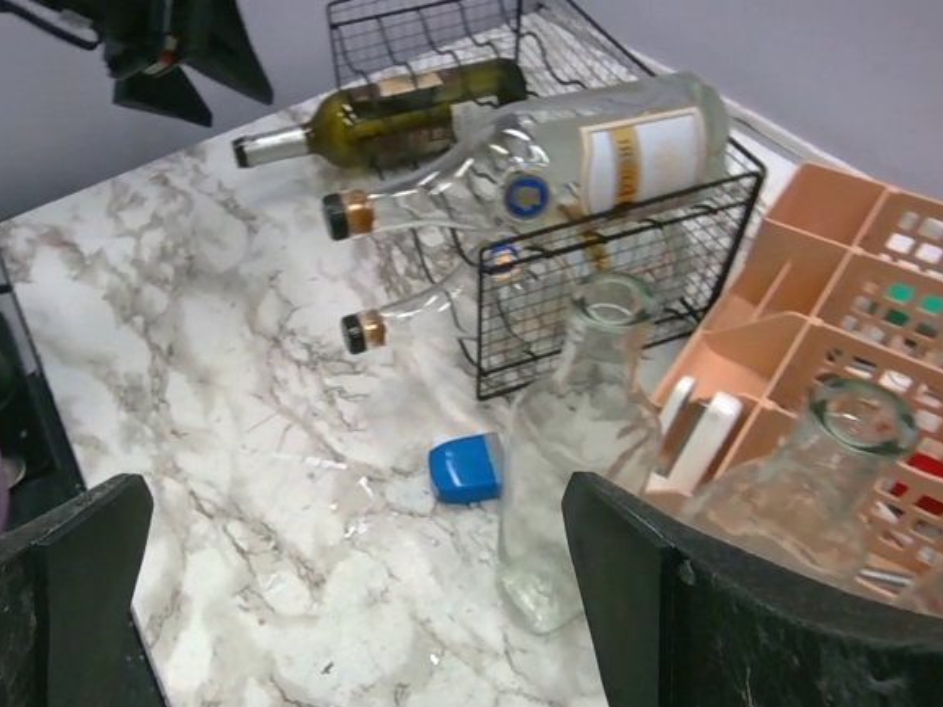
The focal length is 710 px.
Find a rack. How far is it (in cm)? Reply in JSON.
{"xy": [671, 237], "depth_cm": 47.6}
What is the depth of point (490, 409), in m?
0.536
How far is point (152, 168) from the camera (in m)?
0.765
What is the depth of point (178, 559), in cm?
48.4
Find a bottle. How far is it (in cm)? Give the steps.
Location: (382, 123)
Opposite edges: (238, 163), (525, 86)
Size in pixels = sqrt((525 - 238)**2 + (163 - 86)**2) = 297 px
Actual size ~ 28.8 cm
Distance from the camera = focal length * actual size / size in pixels = 710 * 28.8 / 297 = 68.8 cm
